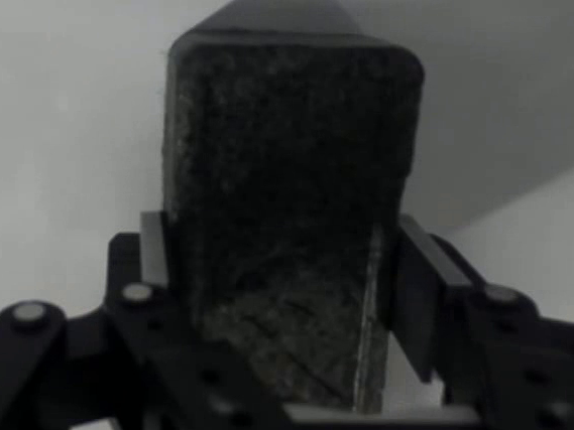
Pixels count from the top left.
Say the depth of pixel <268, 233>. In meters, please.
0.149 m.
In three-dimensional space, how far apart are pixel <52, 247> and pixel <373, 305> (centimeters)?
8.6 cm.
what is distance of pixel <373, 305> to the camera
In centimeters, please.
15.9 cm.
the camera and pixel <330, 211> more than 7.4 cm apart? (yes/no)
Yes.
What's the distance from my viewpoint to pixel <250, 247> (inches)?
5.9 in.
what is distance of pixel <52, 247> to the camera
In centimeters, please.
18.4 cm.
